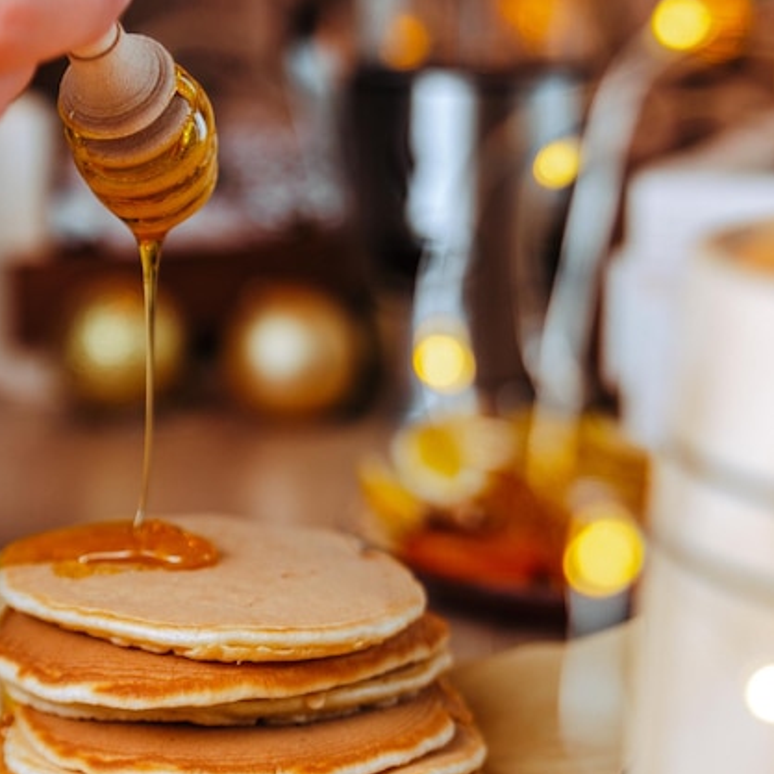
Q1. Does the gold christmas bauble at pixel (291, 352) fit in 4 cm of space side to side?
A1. No

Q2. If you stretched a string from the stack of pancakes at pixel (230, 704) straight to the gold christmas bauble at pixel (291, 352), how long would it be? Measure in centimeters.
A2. 56.0 cm

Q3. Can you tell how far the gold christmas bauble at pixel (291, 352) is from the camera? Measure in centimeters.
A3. 110.8 cm

